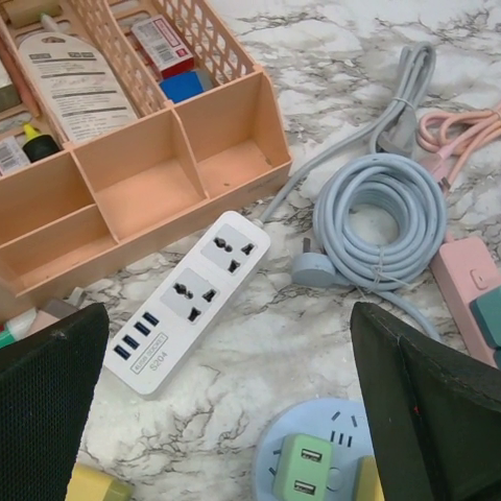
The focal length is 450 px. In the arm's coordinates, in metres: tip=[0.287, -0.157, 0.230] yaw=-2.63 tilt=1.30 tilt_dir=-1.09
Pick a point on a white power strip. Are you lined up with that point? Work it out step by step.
White power strip: at (160, 334)
Going straight down, the gripper lands at: (214, 396)
Error right in the image ≈ -0.041 m
Error up in the image ≈ 0.039 m
Image right, in the arm's axes = (cos(yaw), sin(yaw)) = (cos(-2.63), sin(-2.63)) = (-0.872, -0.490)
Image up, in the arm's axes = (-sin(yaw), cos(yaw)) = (0.490, -0.872)
Move = error right · image right + error up · image up = -0.041 · (-0.872, -0.490) + 0.039 · (0.490, -0.872) = (0.055, -0.014) m
Goal = tip + move = (0.287, -0.157) + (0.055, -0.014) = (0.342, -0.171) m
Length of the move = √(0.055² + (-0.014)²) = 0.057 m
Lined up (within 0.02 m)? 0.057 ≥ 0.02, so no
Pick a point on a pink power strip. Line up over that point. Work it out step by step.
Pink power strip: at (463, 266)
Going straight down, the gripper lands at: (214, 396)
Error right in the image ≈ 0.207 m
Error up in the image ≈ 0.101 m
Image right, in the arm's axes = (cos(yaw), sin(yaw)) = (cos(-2.63), sin(-2.63)) = (-0.872, -0.490)
Image up, in the arm's axes = (-sin(yaw), cos(yaw)) = (0.490, -0.872)
Move = error right · image right + error up · image up = 0.207 · (-0.872, -0.490) + 0.101 · (0.490, -0.872) = (-0.131, -0.190) m
Goal = tip + move = (0.287, -0.157) + (-0.131, -0.190) = (0.156, -0.347) m
Length of the move = √((-0.131)² + (-0.190)²) = 0.231 m
Lined up to begin with (within 0.02 m)? 0.231 ≥ 0.02, so no
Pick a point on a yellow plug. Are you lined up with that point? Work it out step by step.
Yellow plug: at (365, 480)
Going straight down, the gripper lands at: (214, 396)
Error right in the image ≈ 0.095 m
Error up in the image ≈ -0.058 m
Image right, in the arm's axes = (cos(yaw), sin(yaw)) = (cos(-2.63), sin(-2.63)) = (-0.872, -0.490)
Image up, in the arm's axes = (-sin(yaw), cos(yaw)) = (0.490, -0.872)
Move = error right · image right + error up · image up = 0.095 · (-0.872, -0.490) + (-0.058) · (0.490, -0.872) = (-0.111, 0.004) m
Goal = tip + move = (0.287, -0.157) + (-0.111, 0.004) = (0.176, -0.153) m
Length of the move = √((-0.111)² + 0.004²) = 0.111 m
Lined up (within 0.02 m)? 0.111 ≥ 0.02, so no
